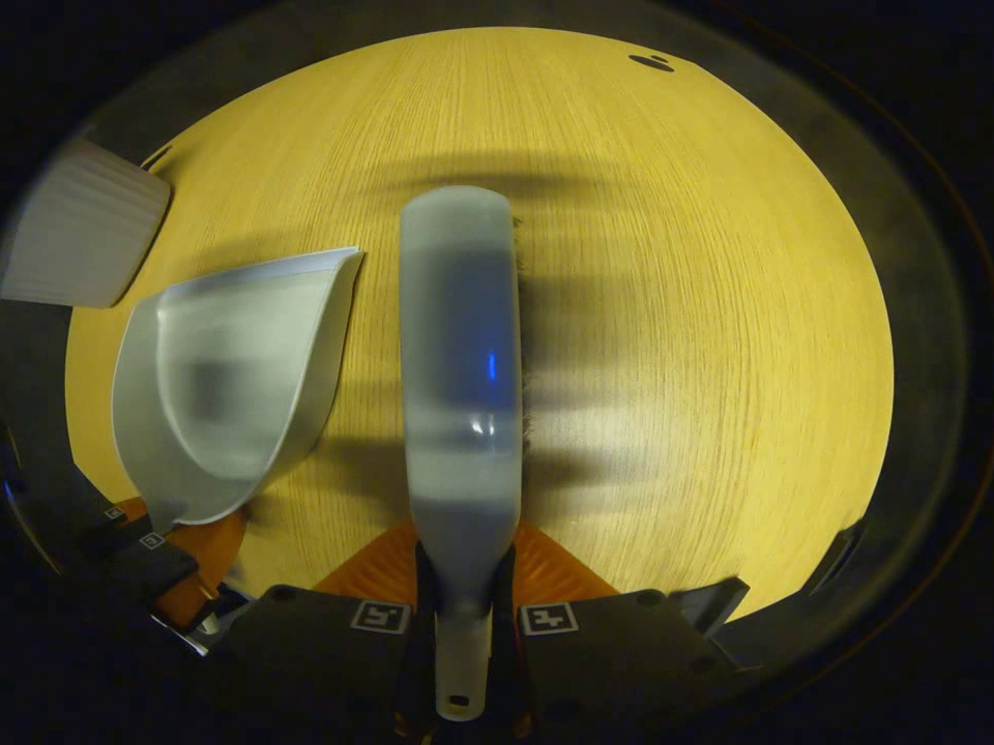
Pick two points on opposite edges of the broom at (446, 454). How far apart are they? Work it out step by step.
Actual size: about 3.8 cm
Edge pixels: (405, 456), (522, 452)
Size in pixels = sqrt((522 - 405)^2 + (456 - 452)^2) = 117 px
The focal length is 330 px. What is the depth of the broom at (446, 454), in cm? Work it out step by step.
Depth = focal length * actual size / size in pixels = 330 * 3.8 / 117 = 10.7 cm
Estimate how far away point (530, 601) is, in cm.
7.7
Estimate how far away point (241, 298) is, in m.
0.158
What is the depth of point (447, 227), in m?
0.096
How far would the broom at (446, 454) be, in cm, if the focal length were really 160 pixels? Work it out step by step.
Depth = focal length * actual size / size in pixels = 160 * 3.8 / 117 = 5.2 cm
